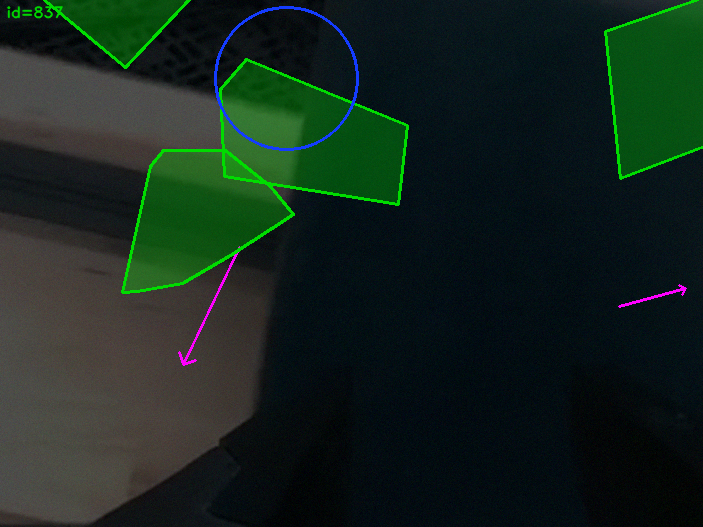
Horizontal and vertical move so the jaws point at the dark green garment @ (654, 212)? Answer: right by 2 in, up by 1 in
